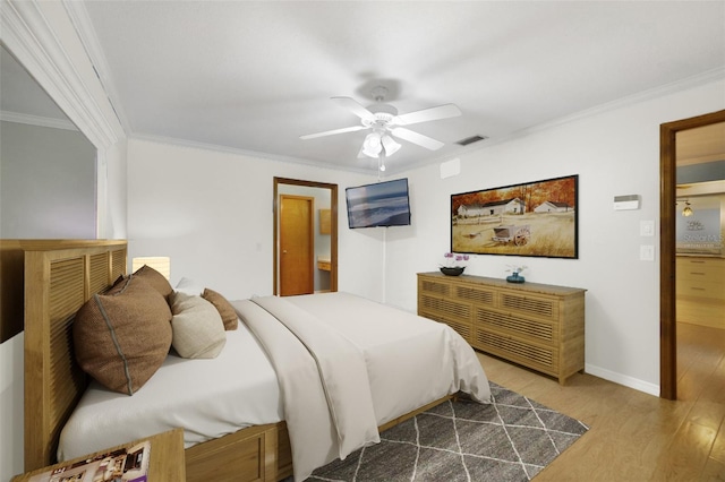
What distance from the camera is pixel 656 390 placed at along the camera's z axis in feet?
7.97

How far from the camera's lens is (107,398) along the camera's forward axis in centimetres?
124

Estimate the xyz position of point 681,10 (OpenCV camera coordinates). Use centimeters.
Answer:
(167, -121, 158)

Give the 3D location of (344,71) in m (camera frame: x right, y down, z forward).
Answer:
(-0.12, -1.20, 2.13)

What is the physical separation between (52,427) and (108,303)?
0.45m

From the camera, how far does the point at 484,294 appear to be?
3.21m

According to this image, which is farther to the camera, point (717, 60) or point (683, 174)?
point (683, 174)

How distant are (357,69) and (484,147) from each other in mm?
2266

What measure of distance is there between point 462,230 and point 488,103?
1758 millimetres

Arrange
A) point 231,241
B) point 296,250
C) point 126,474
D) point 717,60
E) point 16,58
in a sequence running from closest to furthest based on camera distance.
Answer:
point 126,474 → point 16,58 → point 717,60 → point 231,241 → point 296,250

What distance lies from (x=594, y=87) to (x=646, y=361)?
2.27m

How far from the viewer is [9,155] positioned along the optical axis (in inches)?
42.5

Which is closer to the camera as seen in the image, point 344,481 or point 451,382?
point 344,481

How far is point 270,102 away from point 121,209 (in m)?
1.93

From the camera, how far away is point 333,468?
1676 millimetres

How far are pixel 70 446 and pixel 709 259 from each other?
6.80 m

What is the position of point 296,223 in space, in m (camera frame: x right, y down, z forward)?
(-1.32, -0.35, 6.01)

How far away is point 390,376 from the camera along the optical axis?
1.80m

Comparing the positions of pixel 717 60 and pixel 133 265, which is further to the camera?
pixel 133 265

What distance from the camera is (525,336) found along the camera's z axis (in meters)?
2.83

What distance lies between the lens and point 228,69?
2.14 m

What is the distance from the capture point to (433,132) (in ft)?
11.1

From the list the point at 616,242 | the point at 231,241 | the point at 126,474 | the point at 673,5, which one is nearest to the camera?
the point at 126,474
